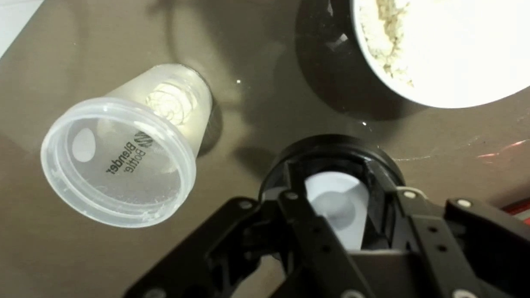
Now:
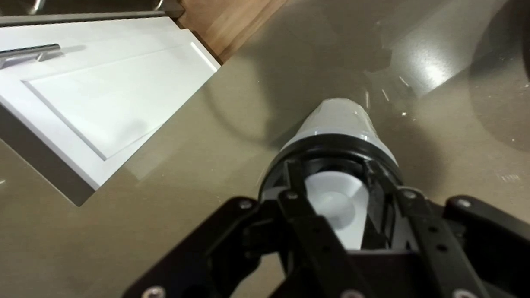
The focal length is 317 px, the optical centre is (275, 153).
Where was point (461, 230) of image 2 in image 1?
on the gripper
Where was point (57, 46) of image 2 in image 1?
out of view
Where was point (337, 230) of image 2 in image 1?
moved
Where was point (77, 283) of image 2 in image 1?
out of view
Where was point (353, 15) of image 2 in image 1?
out of view
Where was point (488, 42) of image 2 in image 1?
[309, 9]
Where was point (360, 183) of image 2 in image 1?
moved
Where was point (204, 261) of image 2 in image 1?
on the gripper
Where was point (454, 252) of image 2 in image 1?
on the gripper
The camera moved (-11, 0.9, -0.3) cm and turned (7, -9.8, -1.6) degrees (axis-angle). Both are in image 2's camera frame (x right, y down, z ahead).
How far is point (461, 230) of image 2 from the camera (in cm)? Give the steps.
In image 1: it moves with the camera, so can't triangulate
Depth ≈ 11.6 cm
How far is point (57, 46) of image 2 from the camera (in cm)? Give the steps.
In image 1: out of view, so can't triangulate
Depth ≈ 51.4 cm
